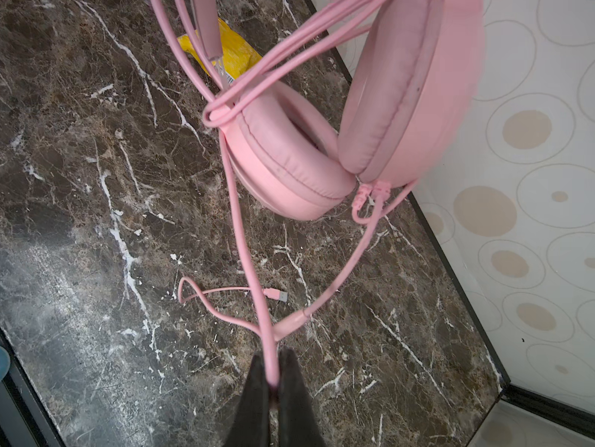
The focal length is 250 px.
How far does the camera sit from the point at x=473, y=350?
59.9 centimeters
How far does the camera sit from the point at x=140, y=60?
40.0 centimeters
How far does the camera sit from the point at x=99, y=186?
35.0 centimeters
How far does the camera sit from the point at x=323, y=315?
46.6 centimeters
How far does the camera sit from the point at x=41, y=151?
32.7 centimeters
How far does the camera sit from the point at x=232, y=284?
40.8 centimeters
